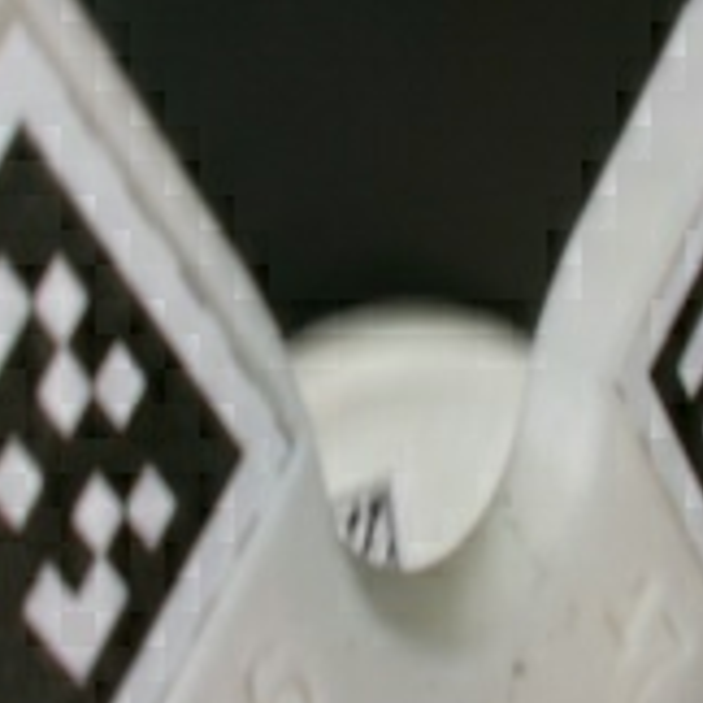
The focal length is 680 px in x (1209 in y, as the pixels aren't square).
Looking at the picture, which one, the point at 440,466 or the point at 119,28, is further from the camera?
the point at 440,466

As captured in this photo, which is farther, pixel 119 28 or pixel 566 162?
pixel 566 162

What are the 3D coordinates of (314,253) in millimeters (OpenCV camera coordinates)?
(-10, -14, 179)

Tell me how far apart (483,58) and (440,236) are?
0.093 feet

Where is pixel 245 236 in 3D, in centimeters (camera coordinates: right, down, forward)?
(-2.7, -1.6, 17.5)

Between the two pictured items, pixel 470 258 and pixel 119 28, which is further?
pixel 470 258

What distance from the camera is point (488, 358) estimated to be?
18.1 cm

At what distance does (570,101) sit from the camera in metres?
0.19

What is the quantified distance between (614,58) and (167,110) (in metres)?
0.12

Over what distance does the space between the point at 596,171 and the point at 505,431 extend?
48mm

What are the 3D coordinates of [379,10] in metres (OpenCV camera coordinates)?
(0.007, -0.048, 0.175)

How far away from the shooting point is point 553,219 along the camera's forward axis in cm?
18.9

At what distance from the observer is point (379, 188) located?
18.0 centimetres

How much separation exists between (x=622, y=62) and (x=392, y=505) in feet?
0.30

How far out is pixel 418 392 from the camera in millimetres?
180

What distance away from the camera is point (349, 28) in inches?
6.86

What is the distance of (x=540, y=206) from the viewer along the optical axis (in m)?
0.19

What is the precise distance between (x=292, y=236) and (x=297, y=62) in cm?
2.4

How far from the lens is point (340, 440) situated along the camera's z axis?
0.593 ft

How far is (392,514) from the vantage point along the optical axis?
0.19 metres

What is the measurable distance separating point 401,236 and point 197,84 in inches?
2.19
